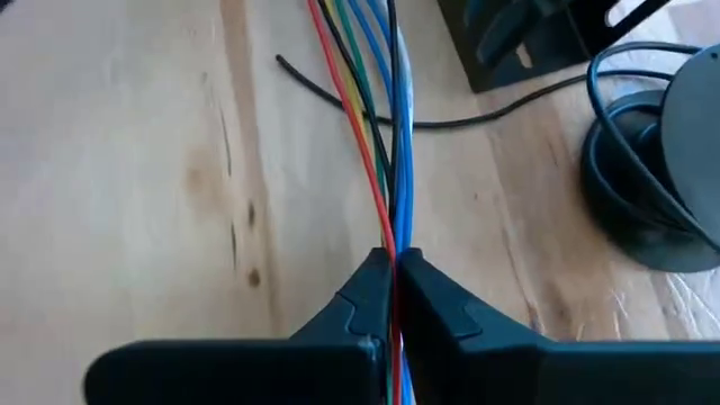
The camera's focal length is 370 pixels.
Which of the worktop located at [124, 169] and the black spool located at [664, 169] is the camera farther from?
worktop
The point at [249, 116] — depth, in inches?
5.1
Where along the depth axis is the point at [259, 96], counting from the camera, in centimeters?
13.1
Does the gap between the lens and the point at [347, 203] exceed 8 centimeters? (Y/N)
Y
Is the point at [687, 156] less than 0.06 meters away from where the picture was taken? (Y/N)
N
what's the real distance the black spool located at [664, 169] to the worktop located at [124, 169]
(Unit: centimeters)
16.5
